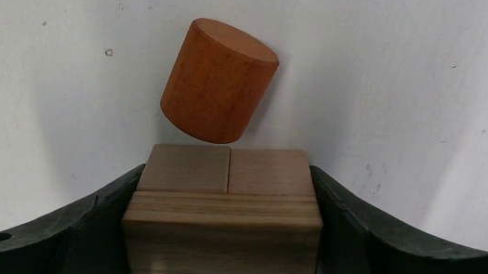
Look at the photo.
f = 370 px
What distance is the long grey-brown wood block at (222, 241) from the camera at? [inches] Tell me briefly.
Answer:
Maybe 4.2 inches.
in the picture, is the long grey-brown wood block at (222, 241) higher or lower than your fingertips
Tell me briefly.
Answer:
The long grey-brown wood block at (222, 241) is lower in the picture.
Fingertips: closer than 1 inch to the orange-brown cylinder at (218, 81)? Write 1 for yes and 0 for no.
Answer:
0
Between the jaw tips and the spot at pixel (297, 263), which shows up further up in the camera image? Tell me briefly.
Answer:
The jaw tips are further up in the camera image.
